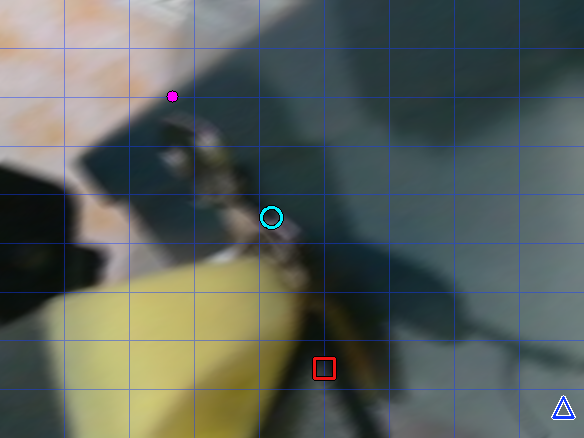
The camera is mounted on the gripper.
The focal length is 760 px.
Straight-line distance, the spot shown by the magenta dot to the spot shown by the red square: 4.8 cm.
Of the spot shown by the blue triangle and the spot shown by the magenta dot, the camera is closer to the spot shown by the blue triangle.
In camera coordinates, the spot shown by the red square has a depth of 10.7 cm.
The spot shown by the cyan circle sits 12.0 cm from the camera.
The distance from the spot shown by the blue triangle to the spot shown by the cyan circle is 5.3 cm.
